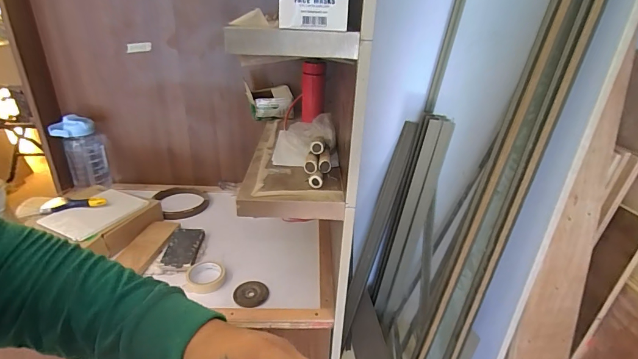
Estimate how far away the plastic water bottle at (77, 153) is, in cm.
117.5
